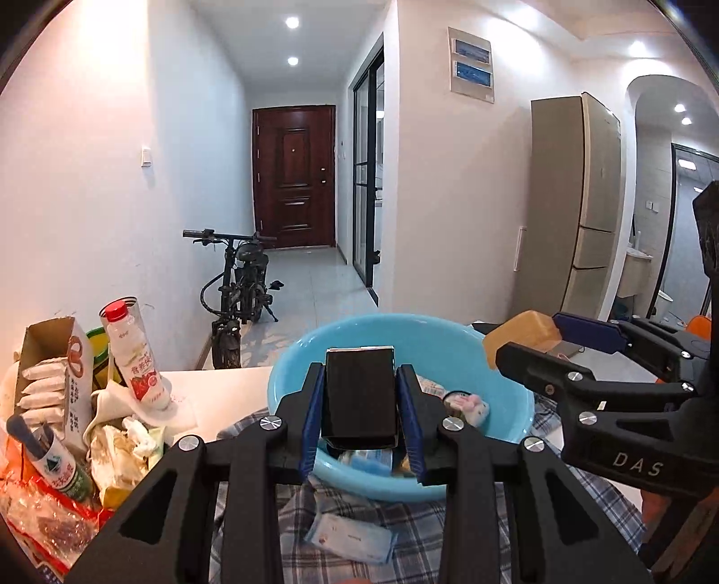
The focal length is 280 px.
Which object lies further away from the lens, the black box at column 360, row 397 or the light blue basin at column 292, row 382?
The farther one is the light blue basin.
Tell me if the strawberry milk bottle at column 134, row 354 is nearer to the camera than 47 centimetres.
yes
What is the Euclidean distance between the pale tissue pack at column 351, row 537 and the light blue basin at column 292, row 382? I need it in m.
roughly 0.19 metres
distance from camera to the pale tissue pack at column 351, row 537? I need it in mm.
Its depth is about 193 millimetres.
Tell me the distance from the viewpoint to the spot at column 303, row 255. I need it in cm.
Around 372 centimetres.
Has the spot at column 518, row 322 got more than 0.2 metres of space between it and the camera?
no
